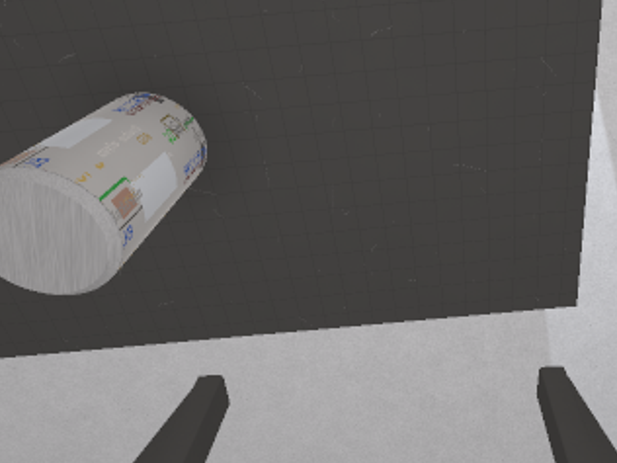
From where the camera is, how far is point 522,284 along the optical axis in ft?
1.215

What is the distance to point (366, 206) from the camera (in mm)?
356

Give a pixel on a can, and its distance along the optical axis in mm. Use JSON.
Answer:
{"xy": [84, 196], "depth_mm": 241}

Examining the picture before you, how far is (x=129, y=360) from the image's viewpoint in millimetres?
1542

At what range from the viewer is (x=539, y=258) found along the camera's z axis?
35.6 cm

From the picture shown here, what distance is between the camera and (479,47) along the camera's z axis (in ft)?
0.940
